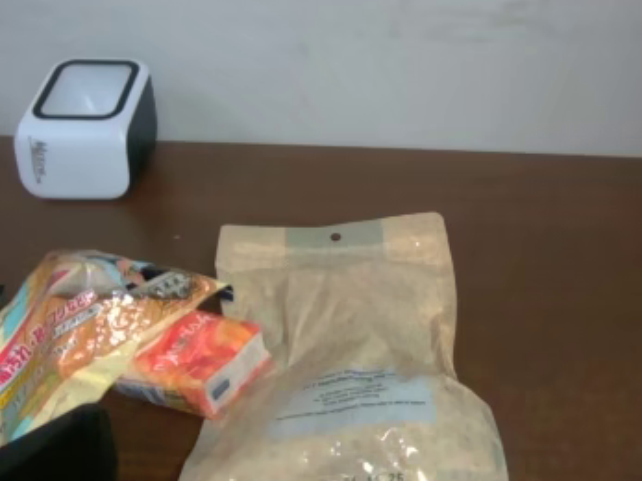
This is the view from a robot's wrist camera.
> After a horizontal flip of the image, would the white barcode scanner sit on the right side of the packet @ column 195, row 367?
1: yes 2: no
1
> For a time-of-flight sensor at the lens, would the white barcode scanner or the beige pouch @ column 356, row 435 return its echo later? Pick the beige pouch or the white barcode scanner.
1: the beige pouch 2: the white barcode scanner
2
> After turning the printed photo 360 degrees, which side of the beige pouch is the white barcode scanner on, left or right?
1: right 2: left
2
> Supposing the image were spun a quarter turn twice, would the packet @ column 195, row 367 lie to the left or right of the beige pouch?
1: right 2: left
1
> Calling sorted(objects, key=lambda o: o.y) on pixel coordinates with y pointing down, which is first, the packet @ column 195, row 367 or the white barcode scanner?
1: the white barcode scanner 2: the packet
1
